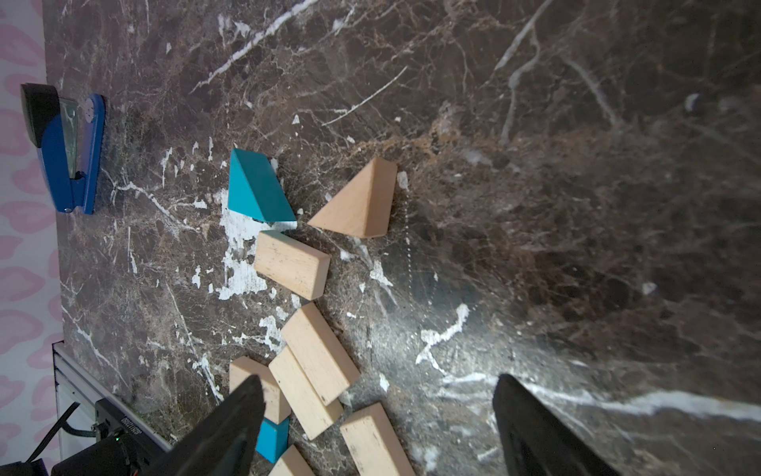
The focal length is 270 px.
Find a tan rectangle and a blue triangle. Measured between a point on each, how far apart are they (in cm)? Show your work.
Tan rectangle: pixel (289, 261), depth ≈ 18.7 cm
Blue triangle: pixel (257, 199), depth ≈ 18.0 cm
Gap in the image plane ≈ 4.4 cm
Depth gap = 18.7 − 18.0 = 0.7 cm
Total distance = √(gap in the image plane² + depth gap²) = √(4.4² + 0.7²) = 4.5 cm
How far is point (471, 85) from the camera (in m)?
0.14
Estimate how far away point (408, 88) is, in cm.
15.5
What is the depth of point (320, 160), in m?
0.19
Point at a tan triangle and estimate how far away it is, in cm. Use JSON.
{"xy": [358, 212], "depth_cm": 14.2}
